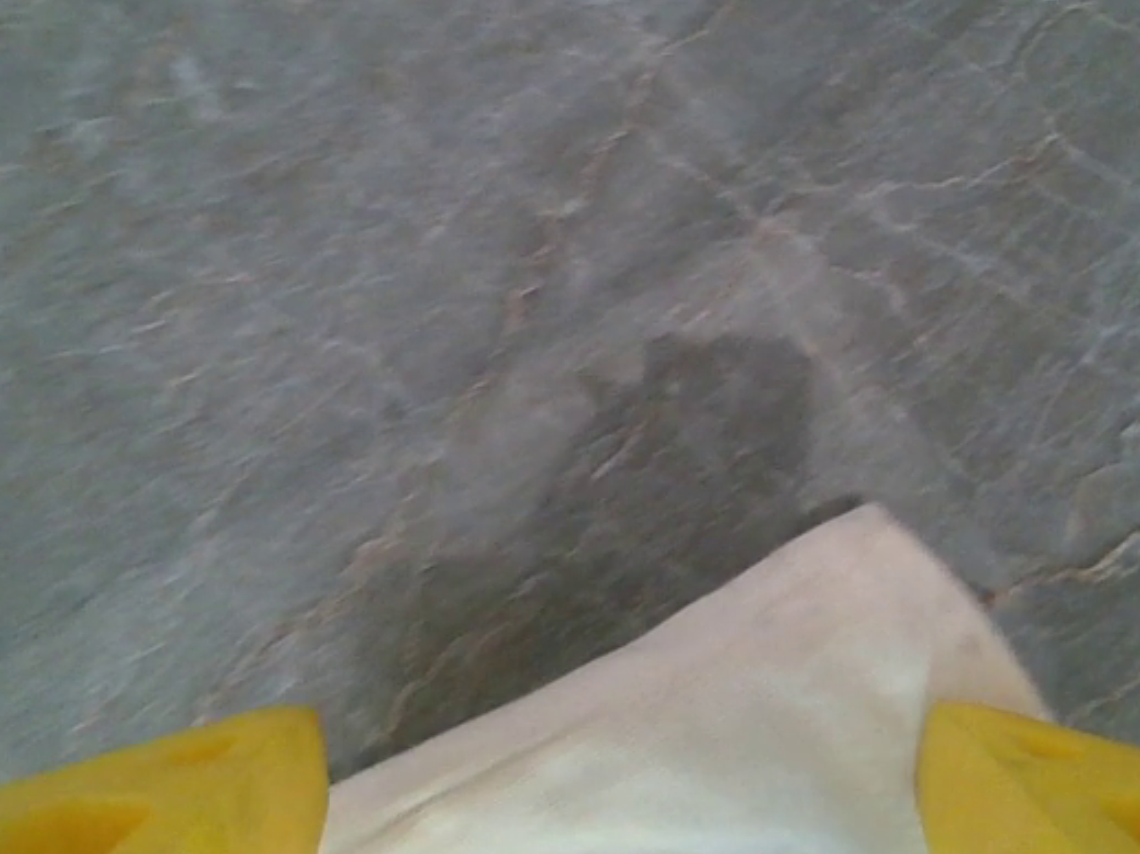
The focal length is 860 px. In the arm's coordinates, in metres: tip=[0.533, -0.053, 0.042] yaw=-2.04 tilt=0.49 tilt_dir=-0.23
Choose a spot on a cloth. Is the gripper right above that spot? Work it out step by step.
Cloth: pixel (703, 795)
Spot straight below the gripper: (634, 705)
Offset right in the image ~ 0.009 m
Offset up in the image ~ -0.011 m
Image right, in the arm's axes = (cos(yaw), sin(yaw)) = (cos(-2.04), sin(-2.04)) = (-0.452, -0.892)
Image up, in the arm's axes = (-sin(yaw), cos(yaw)) = (0.892, -0.452)
Move = offset right * image right + offset up * image up = 0.009 * (-0.452, -0.892) + (-0.011) * (0.892, -0.452) = (-0.014, -0.003) m
New position = tip + move = (0.533, -0.053) + (-0.014, -0.003) = (0.519, -0.056) m
Distance to move = sqrt((-0.014)**2 + (-0.003)**2) = 0.014 m
Lined up (within 0.02 m)? 0.014 < 0.02, so yes
